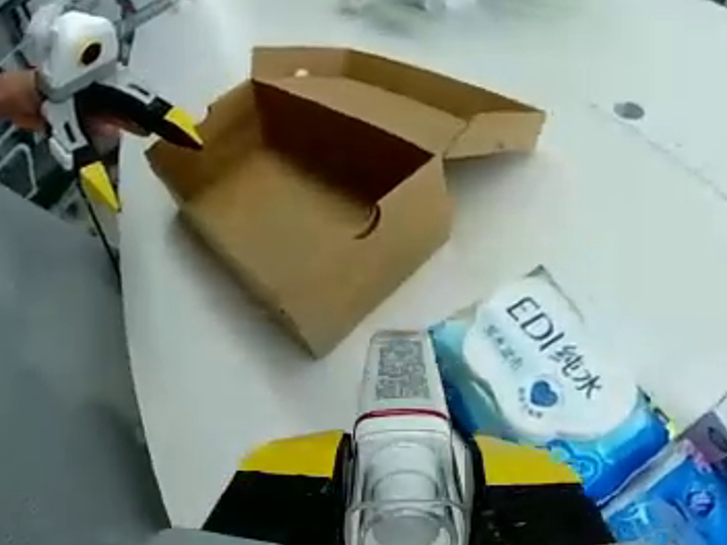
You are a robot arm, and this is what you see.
1. Using depth, how far is the point at (389, 449) from the point at (709, 467)?
A: 20.5 centimeters B: 3.3 centimeters C: 11.1 centimeters D: 6.1 centimeters
A: 20.5 centimeters
2. Based on this photo, what's the distance between the point at (515, 513) and the point at (422, 104)?
A: 101.1 centimeters B: 10.0 centimeters C: 46.8 centimeters D: 21.7 centimeters
C: 46.8 centimeters
3. Would you say the point at (422, 104) is behind the point at (498, 541), depth-wise, from the camera's view?
A: No B: Yes
B: Yes
4. Quick one: depth of the point at (515, 513)?
A: 7.2 centimeters B: 25.8 centimeters C: 13.7 centimeters
A: 7.2 centimeters
